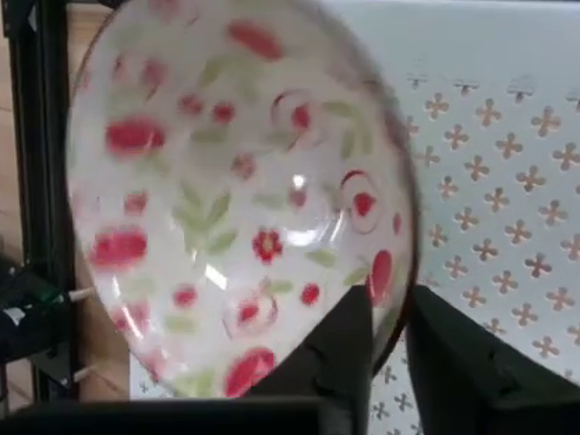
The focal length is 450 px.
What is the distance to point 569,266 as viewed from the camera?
0.122 meters

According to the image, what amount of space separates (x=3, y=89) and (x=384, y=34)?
59.1 cm

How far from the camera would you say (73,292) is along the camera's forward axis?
569mm

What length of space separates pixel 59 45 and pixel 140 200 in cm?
42.7

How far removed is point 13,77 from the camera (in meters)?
0.543

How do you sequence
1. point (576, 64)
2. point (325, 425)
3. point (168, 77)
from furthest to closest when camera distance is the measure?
point (168, 77)
point (576, 64)
point (325, 425)

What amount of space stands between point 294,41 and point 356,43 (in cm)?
4.4

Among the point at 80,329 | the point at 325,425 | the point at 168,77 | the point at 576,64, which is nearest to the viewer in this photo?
the point at 325,425

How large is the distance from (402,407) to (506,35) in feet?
0.428

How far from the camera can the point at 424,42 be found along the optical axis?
0.456 feet

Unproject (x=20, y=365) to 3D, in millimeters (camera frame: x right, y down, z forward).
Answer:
(-381, 212, 689)

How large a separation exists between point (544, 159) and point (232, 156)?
3.66 inches

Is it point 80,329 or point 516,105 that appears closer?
point 516,105

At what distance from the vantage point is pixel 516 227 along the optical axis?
0.425ft

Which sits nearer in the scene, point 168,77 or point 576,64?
point 576,64

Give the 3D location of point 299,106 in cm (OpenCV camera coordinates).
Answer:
(0.3, -3.1, 12.8)

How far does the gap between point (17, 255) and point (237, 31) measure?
638 mm

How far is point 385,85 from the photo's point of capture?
0.488 ft

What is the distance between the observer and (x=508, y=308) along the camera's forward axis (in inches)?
5.28

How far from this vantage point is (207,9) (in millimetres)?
121

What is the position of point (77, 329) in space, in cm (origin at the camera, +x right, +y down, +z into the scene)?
(-25.8, 13.8, 58.6)

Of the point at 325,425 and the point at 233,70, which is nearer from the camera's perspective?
the point at 325,425

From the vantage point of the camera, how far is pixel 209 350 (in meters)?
0.140
